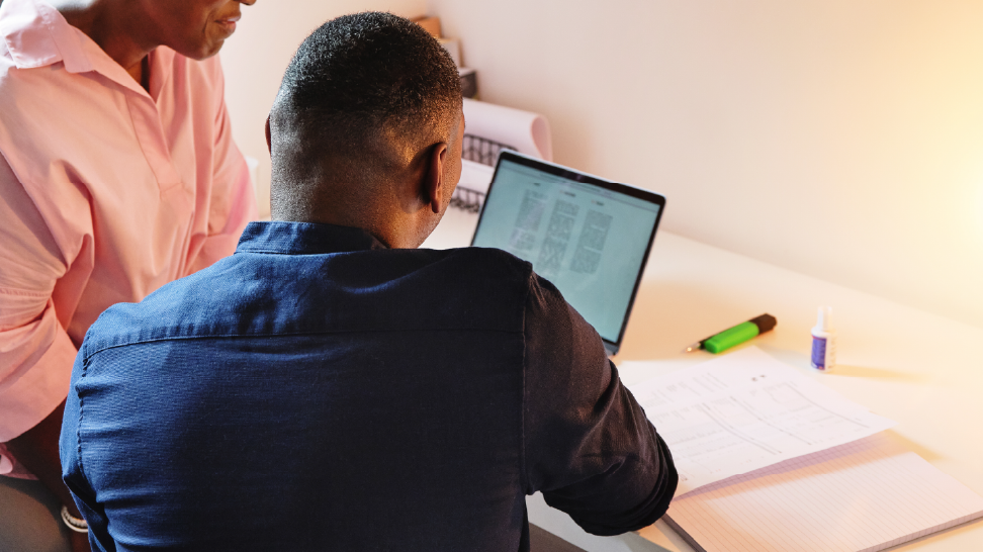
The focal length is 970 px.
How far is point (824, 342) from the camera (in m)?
1.368
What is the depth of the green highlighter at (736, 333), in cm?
145.2
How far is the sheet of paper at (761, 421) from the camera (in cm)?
124.2
